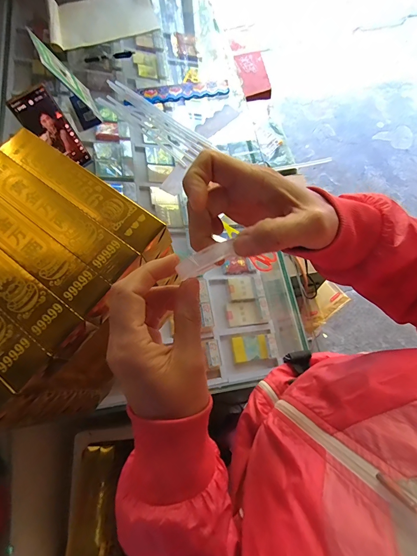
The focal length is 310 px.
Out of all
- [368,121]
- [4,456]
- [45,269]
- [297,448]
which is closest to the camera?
[297,448]

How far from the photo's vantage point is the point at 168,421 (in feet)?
0.680

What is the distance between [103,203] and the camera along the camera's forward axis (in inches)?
13.56

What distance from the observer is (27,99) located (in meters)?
0.541

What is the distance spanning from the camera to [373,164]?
155.4cm

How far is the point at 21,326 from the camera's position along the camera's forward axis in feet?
0.994

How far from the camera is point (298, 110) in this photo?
1643 millimetres

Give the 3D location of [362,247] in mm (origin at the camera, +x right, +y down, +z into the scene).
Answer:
(127, -25, 255)

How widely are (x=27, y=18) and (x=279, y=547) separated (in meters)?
1.236

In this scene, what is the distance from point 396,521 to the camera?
0.172 metres

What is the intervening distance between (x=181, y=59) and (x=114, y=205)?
840mm

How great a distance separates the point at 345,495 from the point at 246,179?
0.218m

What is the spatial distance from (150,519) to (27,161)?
0.376m

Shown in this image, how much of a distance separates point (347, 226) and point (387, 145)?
168.0 centimetres

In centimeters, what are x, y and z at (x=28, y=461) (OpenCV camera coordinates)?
(-44.2, 45.2, 78.0)

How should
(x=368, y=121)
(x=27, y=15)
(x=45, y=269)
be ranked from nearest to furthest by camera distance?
(x=45, y=269)
(x=27, y=15)
(x=368, y=121)

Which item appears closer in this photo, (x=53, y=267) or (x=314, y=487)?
(x=314, y=487)

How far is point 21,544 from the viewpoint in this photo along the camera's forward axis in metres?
0.705

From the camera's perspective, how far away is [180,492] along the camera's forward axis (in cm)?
20.8

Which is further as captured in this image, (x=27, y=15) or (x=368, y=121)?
(x=368, y=121)

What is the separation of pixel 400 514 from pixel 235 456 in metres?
0.273

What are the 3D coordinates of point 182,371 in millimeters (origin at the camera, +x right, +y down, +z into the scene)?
(-18, 64, 215)
